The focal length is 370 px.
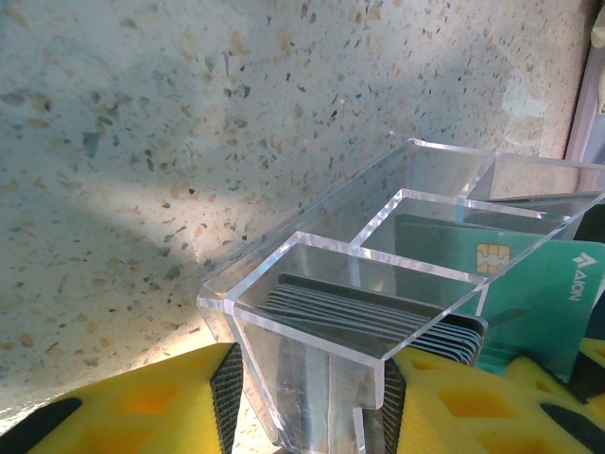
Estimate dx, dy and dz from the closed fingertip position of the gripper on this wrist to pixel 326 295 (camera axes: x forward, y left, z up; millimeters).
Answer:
(3, -5, 16)

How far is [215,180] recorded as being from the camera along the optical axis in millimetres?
85

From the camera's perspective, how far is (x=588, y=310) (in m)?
0.102

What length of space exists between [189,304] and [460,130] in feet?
0.443

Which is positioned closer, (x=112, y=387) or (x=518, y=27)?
(x=112, y=387)

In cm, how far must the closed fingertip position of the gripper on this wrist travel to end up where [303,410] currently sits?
1.7

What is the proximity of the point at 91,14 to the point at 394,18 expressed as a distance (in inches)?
3.15

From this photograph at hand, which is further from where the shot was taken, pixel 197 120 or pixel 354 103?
pixel 354 103

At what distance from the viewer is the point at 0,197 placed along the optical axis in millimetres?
58

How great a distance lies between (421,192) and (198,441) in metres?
0.101

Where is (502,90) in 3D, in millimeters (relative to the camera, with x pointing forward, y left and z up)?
(176, -97, 66)

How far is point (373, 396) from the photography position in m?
0.084

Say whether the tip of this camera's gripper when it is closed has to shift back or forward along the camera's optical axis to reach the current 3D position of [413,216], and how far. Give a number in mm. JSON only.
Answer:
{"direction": "forward", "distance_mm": 27}

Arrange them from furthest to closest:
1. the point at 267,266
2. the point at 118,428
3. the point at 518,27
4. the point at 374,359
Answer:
the point at 518,27
the point at 267,266
the point at 374,359
the point at 118,428

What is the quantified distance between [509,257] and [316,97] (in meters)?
0.067

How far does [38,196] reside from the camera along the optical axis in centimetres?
6.2

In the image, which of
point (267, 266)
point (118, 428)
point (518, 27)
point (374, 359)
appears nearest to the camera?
point (118, 428)

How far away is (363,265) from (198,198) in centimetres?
4.9

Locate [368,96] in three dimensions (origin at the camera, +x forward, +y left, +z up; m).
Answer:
(0.110, -0.020, 0.039)

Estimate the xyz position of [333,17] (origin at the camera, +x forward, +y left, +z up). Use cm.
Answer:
(8.9, -0.7, 5.1)

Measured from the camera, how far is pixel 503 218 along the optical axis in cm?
10.8

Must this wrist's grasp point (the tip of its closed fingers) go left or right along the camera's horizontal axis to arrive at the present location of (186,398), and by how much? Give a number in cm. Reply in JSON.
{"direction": "left", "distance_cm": 2.1}

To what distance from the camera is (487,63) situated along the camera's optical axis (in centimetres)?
15.4

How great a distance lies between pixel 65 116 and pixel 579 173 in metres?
0.142

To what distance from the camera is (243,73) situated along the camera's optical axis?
3.10 inches

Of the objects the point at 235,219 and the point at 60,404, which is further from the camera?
the point at 235,219

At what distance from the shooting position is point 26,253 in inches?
2.53
